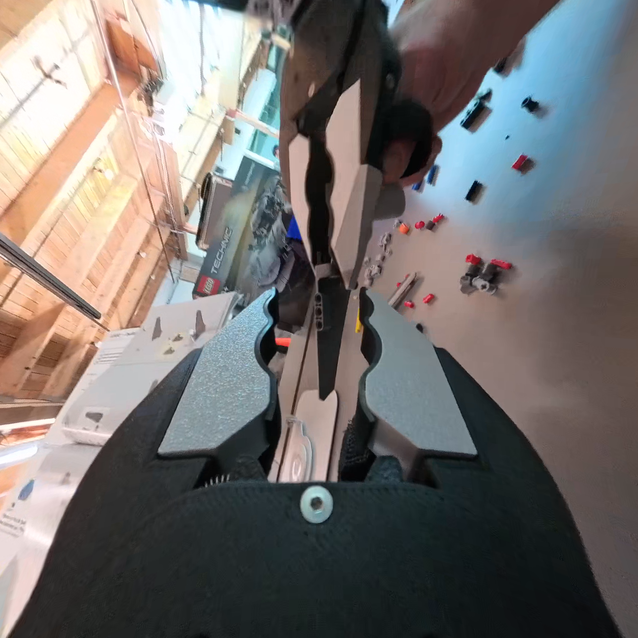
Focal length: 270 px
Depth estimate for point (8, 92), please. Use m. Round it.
~2.49 m

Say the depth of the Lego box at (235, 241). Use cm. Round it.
~63 cm

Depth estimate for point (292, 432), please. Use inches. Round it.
~19 in

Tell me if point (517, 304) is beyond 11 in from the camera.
no

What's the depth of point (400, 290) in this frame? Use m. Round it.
~0.28 m

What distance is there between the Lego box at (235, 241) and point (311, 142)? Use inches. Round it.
~20 in

